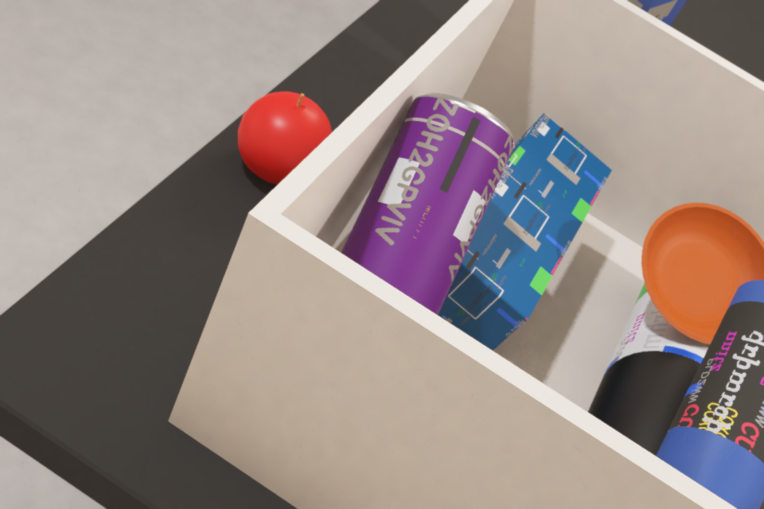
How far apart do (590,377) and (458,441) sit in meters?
0.26

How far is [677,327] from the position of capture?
2.148 ft

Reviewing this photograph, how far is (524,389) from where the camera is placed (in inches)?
18.50

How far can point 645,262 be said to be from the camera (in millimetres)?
664

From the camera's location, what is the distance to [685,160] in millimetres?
806

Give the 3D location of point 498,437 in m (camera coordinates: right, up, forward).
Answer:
(0.054, -0.085, 0.491)

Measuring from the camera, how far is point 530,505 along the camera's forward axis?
50.6 cm

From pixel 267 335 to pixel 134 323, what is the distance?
14.5 cm

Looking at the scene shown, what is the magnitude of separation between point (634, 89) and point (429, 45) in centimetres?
22.6

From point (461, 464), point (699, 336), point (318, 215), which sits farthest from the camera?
point (699, 336)

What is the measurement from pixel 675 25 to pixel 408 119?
2.139 ft

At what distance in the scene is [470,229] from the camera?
60.9 cm

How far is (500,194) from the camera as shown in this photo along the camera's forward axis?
707mm

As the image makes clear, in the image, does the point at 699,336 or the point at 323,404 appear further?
the point at 699,336

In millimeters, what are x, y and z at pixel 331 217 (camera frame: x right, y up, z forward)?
(-30, 22, 623)

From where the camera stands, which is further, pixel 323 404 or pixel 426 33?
pixel 426 33

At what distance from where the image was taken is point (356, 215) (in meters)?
0.71
